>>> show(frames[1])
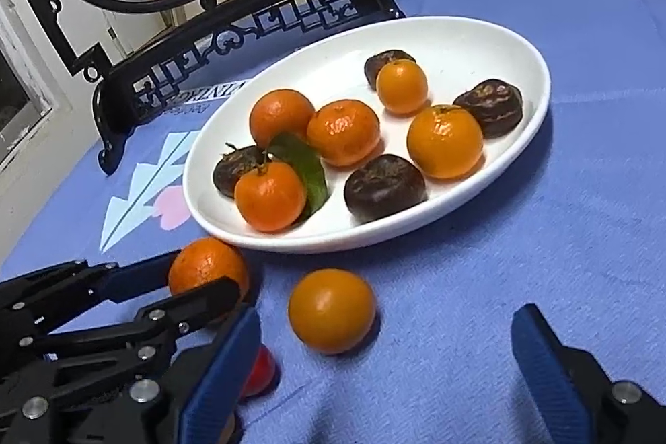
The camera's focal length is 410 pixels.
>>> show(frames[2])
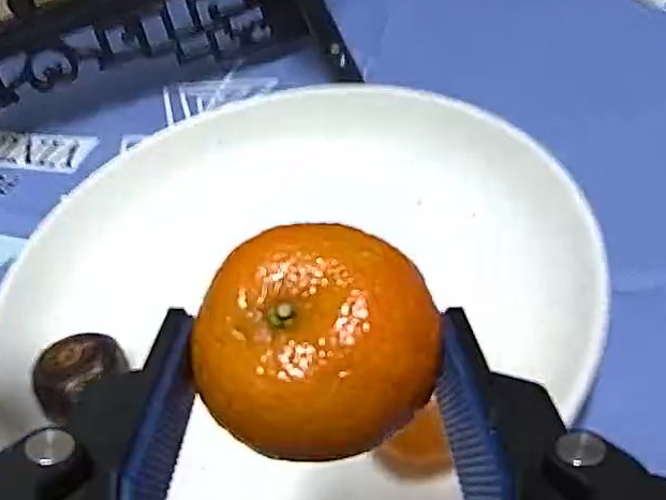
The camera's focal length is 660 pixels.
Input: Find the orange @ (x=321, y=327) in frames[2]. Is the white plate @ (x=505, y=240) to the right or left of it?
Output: right
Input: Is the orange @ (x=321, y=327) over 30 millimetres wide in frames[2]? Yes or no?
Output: yes
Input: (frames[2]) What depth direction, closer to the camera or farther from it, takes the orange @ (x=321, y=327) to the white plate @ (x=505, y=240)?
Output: farther
